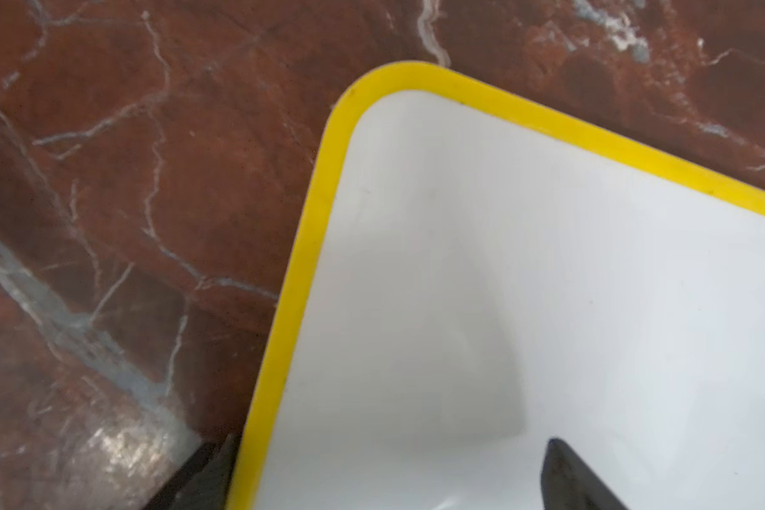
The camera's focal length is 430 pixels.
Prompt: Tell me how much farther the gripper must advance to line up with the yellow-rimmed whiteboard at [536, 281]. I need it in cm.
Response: 2.6 cm

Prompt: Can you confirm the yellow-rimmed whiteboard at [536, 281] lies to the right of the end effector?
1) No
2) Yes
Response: 2)

